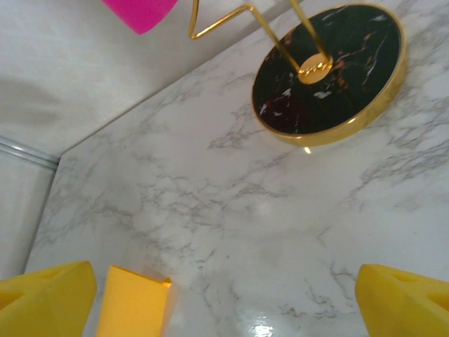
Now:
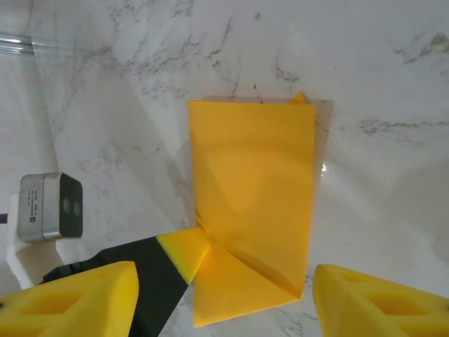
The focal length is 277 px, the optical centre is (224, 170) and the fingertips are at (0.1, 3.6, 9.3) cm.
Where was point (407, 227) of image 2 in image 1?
out of view
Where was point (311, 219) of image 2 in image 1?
out of view
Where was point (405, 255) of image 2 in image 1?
out of view
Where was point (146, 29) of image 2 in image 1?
[163, 222]
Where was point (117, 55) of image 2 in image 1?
[135, 222]
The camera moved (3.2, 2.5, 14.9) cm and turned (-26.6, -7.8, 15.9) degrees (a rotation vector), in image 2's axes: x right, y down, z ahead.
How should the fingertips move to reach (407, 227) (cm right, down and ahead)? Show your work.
Same point in image 1: out of view, so can't triangulate
Estimated depth ≈ 10.7 cm
Right of the camera = (x - centre x) * depth / focal length = (407 - 224) * 10.7 / 277 = 7.1 cm
Down from the camera = (y - centre y) * depth / focal length = (227 - 170) * 10.7 / 277 = 2.2 cm
Offset = (right, down, depth) - fingertips = (7.1, 2.2, 10.7) - (0.1, 3.6, 9.3) = (7.0, -1.4, 1.4) cm
Is that point where the fingertips would close? no
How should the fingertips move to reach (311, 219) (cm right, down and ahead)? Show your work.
Same point in image 1: out of view, so can't triangulate
Estimated depth ≈ 13.9 cm
Right of the camera = (x - centre x) * depth / focal length = (311 - 224) * 13.9 / 277 = 4.4 cm
Down from the camera = (y - centre y) * depth / focal length = (219 - 170) * 13.9 / 277 = 2.5 cm
Offset = (right, down, depth) - fingertips = (4.4, 2.5, 13.9) - (0.1, 3.6, 9.3) = (4.3, -1.1, 4.6) cm
Is that point where the fingertips would close? no
